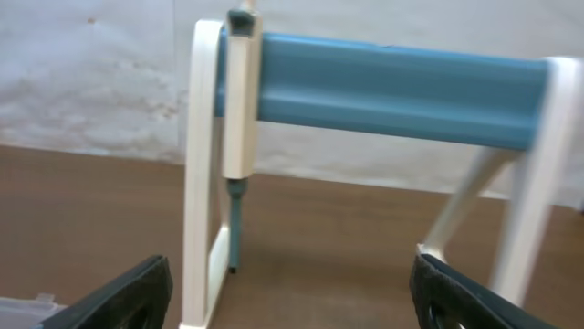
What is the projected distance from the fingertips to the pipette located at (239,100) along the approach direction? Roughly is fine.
0.15 m
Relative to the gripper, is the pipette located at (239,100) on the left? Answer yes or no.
yes
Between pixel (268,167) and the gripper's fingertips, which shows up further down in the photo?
the gripper's fingertips
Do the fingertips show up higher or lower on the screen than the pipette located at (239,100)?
lower
